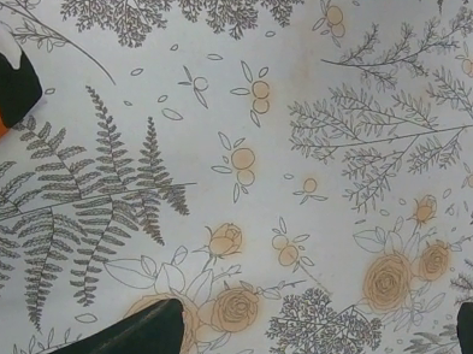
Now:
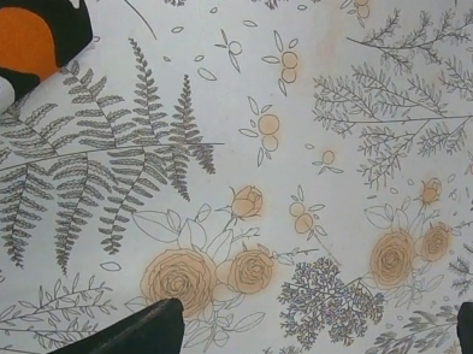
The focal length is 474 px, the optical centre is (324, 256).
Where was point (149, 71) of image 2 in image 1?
[110, 118]
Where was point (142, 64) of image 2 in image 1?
[102, 111]
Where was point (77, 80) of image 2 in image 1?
[34, 134]
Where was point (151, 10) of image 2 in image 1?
[106, 55]
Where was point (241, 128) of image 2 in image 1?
[213, 165]
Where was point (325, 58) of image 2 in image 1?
[299, 83]
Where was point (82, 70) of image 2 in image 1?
[39, 124]
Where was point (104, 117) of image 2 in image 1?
[66, 169]
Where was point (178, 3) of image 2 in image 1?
[135, 44]
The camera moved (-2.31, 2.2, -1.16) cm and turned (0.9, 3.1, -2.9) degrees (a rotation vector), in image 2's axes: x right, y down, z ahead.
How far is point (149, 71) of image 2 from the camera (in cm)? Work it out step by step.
In image 1: (110, 118)
Lens distortion: small
Corrected for the turn = (110, 118) rotated by (-0.9, -3.1, 2.9) degrees = (87, 111)
Parallax in x = 87 − 149 = -62 px
Pixels from centre = 87 − 324 = -237 px
Depth = (focal length × move right − pixels from centre × move ahead) ÷ parallax = (474 × (-2.31) − (-237) × (-1.16)) ÷ (-62) = (-1094.94 − 274.92) ÷ (-62) = -1369.86 ÷ (-62) = 22.1 cm
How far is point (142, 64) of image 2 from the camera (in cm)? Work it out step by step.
In image 1: (102, 111)
Lens distortion: small
Corrected for the turn = (102, 111) rotated by (-0.9, -3.1, 2.9) degrees = (79, 103)
Parallax in x = 79 − 142 = -63 px
Pixels from centre = 79 − 324 = -245 px
Depth = (focal length × move right − pixels from centre × move ahead) ÷ parallax = (474 × (-2.31) − (-245) × (-1.16)) ÷ (-63) = (-1094.94 − 284.2) ÷ (-63) = -1379.14 ÷ (-63) = 21.9 cm
